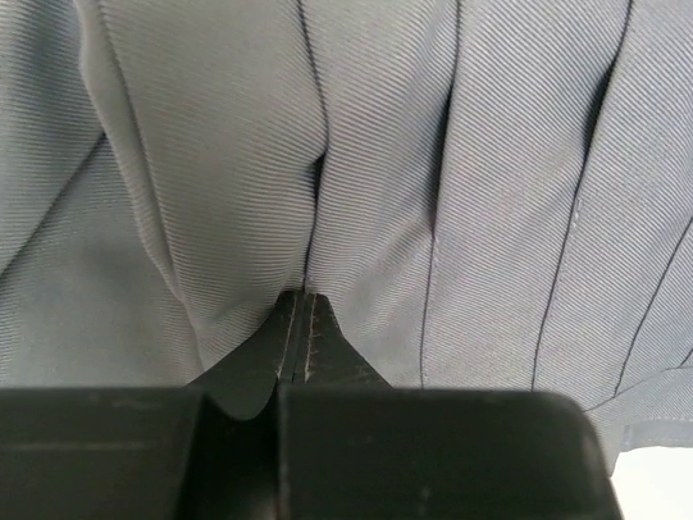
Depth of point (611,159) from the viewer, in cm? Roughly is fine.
16
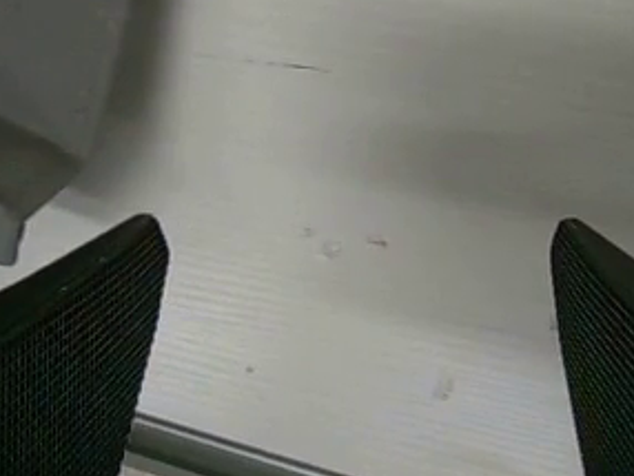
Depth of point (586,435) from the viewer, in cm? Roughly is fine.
13
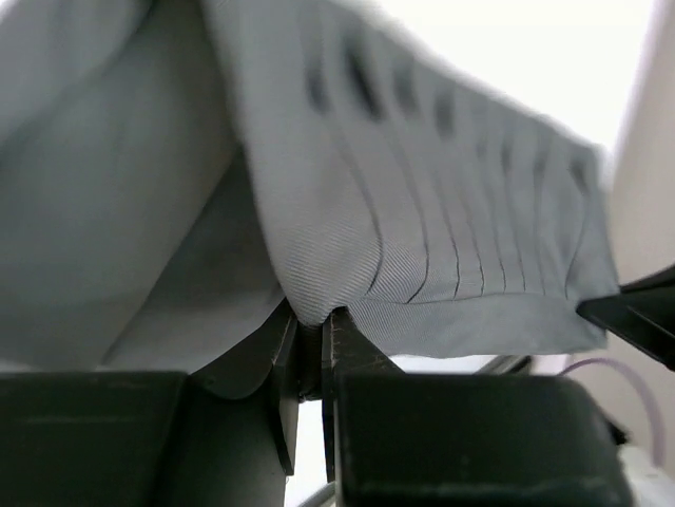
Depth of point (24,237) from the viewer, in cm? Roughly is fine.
14
